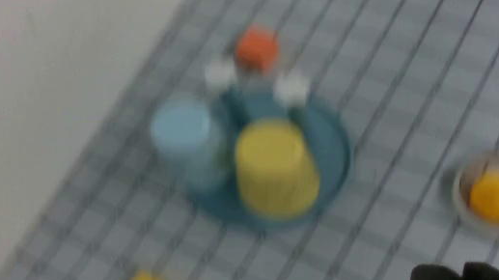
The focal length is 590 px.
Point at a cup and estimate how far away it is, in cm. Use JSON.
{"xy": [275, 168], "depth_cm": 64.2}
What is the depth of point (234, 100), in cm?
74.3
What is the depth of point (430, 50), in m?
0.791
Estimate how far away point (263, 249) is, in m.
0.708
